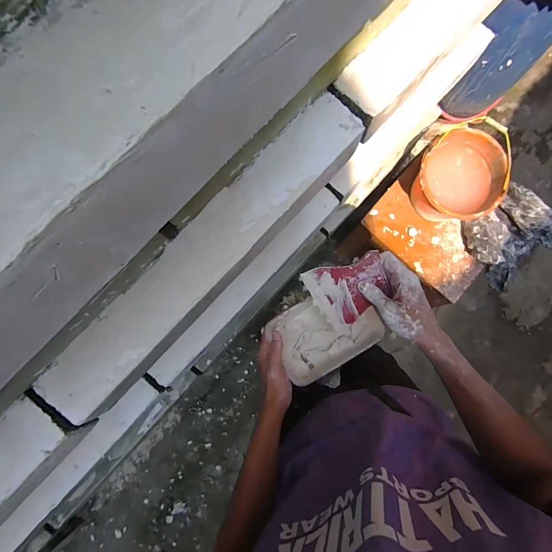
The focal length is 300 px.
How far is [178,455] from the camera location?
1.382 metres

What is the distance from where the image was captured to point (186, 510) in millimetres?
1344

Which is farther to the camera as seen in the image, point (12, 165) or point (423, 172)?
point (423, 172)

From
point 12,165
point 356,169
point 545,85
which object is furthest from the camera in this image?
point 545,85

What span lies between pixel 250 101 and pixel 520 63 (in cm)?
150.2

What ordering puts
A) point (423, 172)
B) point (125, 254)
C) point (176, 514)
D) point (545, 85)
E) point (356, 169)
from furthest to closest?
point (545, 85) → point (176, 514) → point (356, 169) → point (423, 172) → point (125, 254)

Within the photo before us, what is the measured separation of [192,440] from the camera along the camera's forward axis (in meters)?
1.397

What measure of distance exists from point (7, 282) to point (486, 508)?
16.65 inches

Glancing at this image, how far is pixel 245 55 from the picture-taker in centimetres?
18.6

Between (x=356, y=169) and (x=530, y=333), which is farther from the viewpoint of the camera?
(x=530, y=333)

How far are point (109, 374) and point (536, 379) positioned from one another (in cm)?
181.7

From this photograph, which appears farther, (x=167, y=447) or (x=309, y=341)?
(x=167, y=447)

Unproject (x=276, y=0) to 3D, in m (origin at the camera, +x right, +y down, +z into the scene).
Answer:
(0.002, -0.150, 0.179)

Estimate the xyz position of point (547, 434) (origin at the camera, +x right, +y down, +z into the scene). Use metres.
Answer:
(1.280, 0.748, 1.235)

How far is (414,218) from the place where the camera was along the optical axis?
107.9 cm

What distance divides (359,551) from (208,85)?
1.182 feet

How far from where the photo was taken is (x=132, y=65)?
177 millimetres

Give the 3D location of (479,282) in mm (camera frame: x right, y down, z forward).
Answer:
(1067, 40, 1464)

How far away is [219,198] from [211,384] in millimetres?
1186

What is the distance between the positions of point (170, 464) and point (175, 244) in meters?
1.335

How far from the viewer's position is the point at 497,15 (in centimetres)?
103.1

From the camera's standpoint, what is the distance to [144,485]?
4.486ft

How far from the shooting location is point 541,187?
151.7 cm
